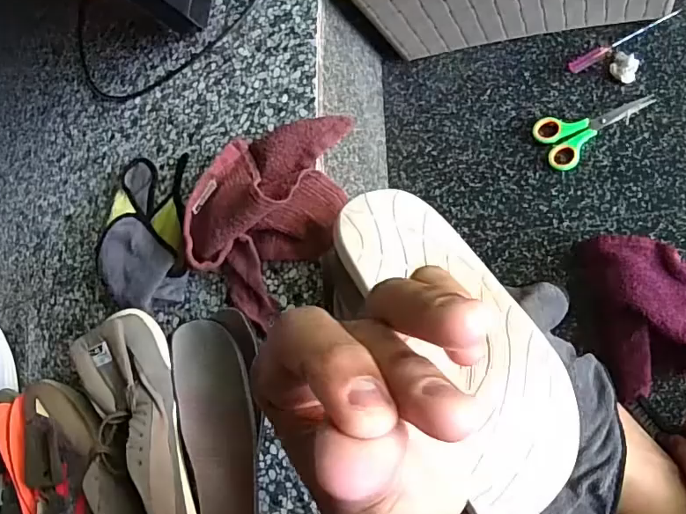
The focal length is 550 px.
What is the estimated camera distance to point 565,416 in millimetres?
357

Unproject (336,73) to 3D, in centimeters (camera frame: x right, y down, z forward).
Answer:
(-1.4, -19.6, 56.2)

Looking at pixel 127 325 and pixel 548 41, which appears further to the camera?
pixel 548 41

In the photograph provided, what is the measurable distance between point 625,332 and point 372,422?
439mm

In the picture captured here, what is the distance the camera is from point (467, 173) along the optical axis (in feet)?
2.02

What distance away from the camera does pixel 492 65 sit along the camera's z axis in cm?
63.0

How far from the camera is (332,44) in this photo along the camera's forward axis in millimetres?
560

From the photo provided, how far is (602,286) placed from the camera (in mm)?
496

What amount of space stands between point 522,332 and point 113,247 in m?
0.42

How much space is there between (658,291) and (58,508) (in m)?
0.66

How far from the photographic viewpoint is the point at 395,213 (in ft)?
1.36

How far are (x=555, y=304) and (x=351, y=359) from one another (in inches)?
14.06

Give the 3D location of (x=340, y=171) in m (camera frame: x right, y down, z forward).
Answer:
(-0.004, -0.085, 0.539)

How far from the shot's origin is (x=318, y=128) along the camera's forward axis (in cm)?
49.4

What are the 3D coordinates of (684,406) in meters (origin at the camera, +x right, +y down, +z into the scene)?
(0.348, 0.149, 0.463)

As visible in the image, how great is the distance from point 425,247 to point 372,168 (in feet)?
0.77

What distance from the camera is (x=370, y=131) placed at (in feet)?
2.06

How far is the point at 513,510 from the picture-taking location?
339 mm

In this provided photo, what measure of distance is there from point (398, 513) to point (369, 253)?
250 mm
